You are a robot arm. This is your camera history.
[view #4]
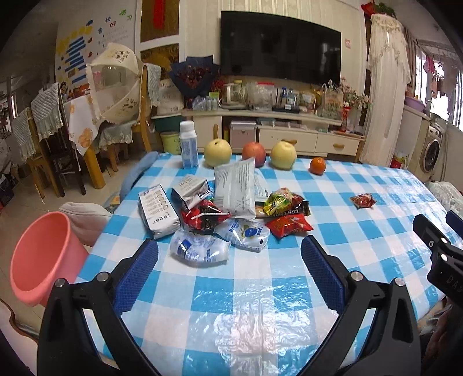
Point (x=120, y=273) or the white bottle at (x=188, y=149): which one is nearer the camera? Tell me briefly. Point (x=120, y=273) is nearer.
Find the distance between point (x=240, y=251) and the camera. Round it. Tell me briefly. I'd say 28 centimetres.
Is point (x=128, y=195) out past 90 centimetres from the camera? nope
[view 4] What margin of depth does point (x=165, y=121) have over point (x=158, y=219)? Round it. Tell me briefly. Point (x=165, y=121) is 118 centimetres farther back.
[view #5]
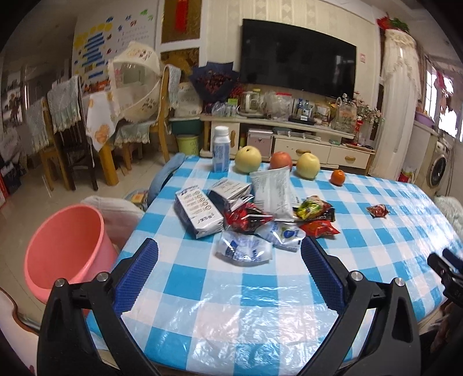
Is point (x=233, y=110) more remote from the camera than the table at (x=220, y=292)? yep
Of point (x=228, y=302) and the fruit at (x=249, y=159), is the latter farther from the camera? yep
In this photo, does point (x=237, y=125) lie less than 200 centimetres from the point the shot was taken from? yep
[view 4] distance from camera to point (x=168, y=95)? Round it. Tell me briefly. It's about 140 centimetres away.
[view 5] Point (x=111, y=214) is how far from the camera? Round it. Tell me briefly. The depth is 36 centimetres.
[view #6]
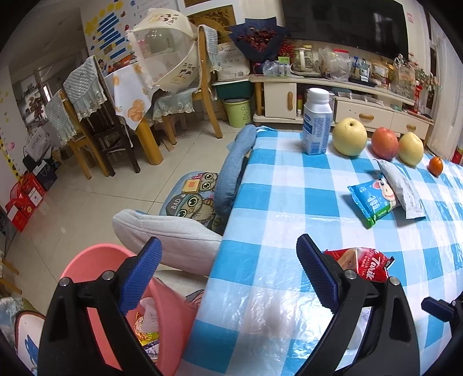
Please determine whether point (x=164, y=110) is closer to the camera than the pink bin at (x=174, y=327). nope
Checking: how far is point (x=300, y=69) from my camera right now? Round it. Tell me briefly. That's 98 centimetres.
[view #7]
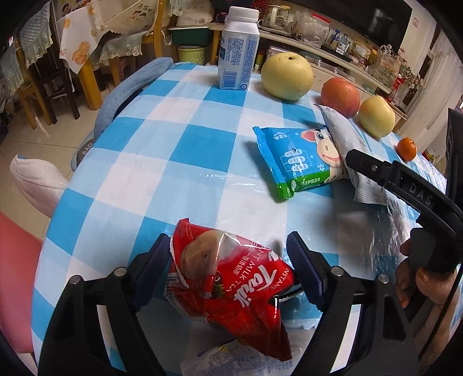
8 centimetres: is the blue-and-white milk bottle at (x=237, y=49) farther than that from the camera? yep
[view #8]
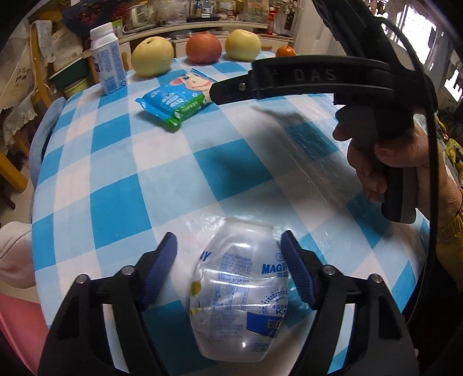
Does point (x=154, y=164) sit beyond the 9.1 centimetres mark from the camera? yep
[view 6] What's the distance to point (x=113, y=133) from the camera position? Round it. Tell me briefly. Close to 106 centimetres.
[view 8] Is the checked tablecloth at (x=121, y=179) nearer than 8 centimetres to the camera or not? nope
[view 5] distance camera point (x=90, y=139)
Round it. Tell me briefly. Somewhere near 98 centimetres.
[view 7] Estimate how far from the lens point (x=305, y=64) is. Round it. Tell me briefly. Close to 20 centimetres.
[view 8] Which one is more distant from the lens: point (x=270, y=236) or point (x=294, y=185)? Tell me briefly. Looks like point (x=294, y=185).
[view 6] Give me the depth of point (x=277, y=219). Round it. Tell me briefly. Depth: 24 centimetres.
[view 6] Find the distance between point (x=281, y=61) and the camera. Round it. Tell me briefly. About 105 centimetres from the camera.
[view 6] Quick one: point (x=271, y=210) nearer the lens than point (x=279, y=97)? yep
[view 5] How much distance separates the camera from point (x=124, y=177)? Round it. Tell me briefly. 139 centimetres.
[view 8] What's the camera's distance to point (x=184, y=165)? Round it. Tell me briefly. Approximately 16 centimetres.
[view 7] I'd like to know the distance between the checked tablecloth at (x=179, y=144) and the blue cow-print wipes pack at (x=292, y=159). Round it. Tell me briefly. roughly 11 centimetres
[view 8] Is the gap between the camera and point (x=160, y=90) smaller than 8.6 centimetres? nope
